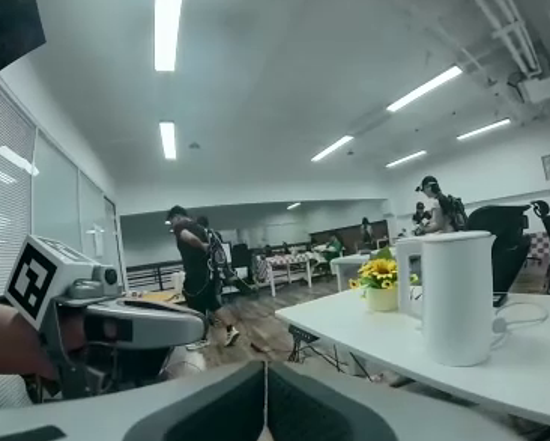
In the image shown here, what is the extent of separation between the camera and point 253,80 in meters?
3.055

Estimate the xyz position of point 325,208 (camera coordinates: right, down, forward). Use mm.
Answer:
(1209, -298, 5426)

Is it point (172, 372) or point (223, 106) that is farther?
point (223, 106)

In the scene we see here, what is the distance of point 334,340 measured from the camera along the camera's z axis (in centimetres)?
54.2

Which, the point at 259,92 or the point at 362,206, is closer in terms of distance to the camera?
the point at 259,92

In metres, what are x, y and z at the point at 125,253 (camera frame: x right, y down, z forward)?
(-3.283, 0.665, 4.381)

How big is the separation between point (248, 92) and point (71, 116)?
2.583 m

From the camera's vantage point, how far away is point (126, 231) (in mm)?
4421

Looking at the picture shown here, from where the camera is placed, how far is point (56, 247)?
165 millimetres

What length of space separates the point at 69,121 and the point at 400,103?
4.534 meters

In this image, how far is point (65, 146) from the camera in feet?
6.761

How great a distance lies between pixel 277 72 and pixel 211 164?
2.407 metres

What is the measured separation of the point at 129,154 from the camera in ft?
12.171

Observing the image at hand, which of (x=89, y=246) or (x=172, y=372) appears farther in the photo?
(x=89, y=246)

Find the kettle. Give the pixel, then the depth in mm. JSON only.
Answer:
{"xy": [457, 297], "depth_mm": 332}

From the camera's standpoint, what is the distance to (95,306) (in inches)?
6.19

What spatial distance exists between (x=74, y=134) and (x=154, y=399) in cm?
368.4

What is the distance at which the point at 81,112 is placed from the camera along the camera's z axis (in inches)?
95.59
